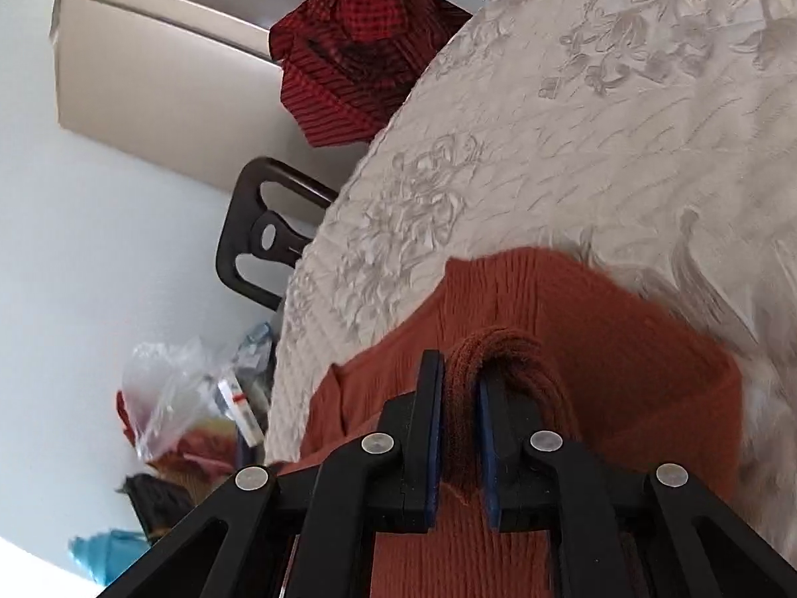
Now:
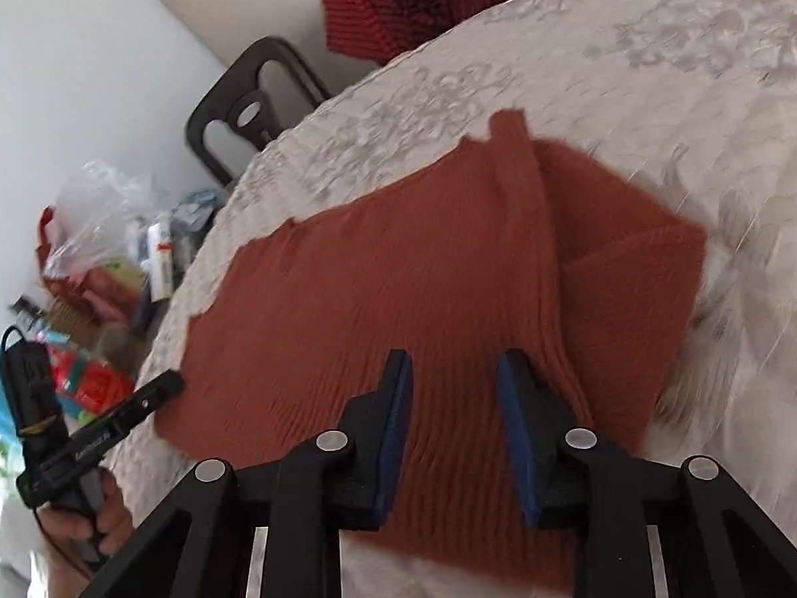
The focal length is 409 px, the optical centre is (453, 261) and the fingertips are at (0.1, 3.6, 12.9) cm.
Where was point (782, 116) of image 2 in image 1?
out of view
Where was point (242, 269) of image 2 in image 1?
[312, 415]
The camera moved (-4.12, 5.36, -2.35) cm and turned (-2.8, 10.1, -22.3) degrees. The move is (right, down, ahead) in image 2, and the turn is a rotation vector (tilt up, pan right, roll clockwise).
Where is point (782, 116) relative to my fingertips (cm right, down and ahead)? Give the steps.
Same point in image 1: out of view, so can't triangulate
Depth by eye ≈ 12.4 cm
Right of the camera ≈ 14.1 cm
Down from the camera ≈ -6.2 cm
From the fingertips = (right, down, depth) - fingertips = (14.1, -6.2, 12.4) - (0.1, 3.6, 12.9) = (14.0, -9.8, -0.5) cm
If I closed now, would that point be between the fingertips? no
